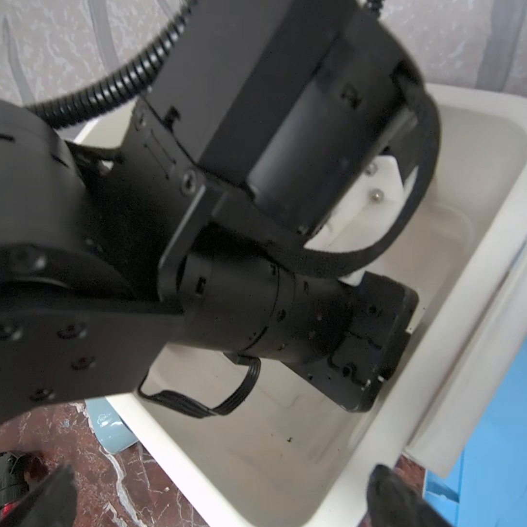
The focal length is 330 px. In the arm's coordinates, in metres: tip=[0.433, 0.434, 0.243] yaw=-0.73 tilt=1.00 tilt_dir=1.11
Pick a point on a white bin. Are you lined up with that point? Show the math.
White bin: at (292, 522)
Where the gripper would land, going straight down: (314, 474)
Gap right in the picture ≈ 0.010 m, ignoring height (the point only appears left of the landing spot because of the viewpoint)
Gap up in the picture ≈ -0.015 m
Picture right, in the arm's axes = (cos(yaw), sin(yaw)) = (cos(-0.73), sin(-0.73)) = (0.745, -0.667)
Picture up, in the arm's axes = (-sin(yaw), cos(yaw)) = (0.667, 0.745)
Move = gap right * picture right + gap up * picture up = 0.010 * (0.745, -0.667) + (-0.015) * (0.667, 0.745) = (-0.003, -0.018) m
Target = tip + move = (0.433, 0.434) + (-0.003, -0.018) = (0.430, 0.416) m
Distance to move = sqrt((-0.003)^2 + (-0.018)^2) = 0.018 m
Lined up (within 0.02 m)? 0.018 < 0.02, so yes
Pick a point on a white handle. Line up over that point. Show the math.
White handle: at (478, 371)
Where the gripper would land, going straight down: (314, 474)
Gap right in the picture ≈ 0.088 m
Gap up in the picture ≈ 0.033 m
Picture right, in the arm's axes = (cos(yaw), sin(yaw)) = (cos(-0.73), sin(-0.73)) = (0.745, -0.667)
Picture up, in the arm's axes = (-sin(yaw), cos(yaw)) = (0.667, 0.745)
Move = gap right * picture right + gap up * picture up = 0.088 * (0.745, -0.667) + 0.033 * (0.667, 0.745) = (0.088, -0.034) m
Target = tip + move = (0.433, 0.434) + (0.088, -0.034) = (0.521, 0.400) m
Distance to move = sqrt(0.088^2 + (-0.034)^2) = 0.094 m
Lined up already (within 0.02 m)? 0.094 >= 0.02, so no
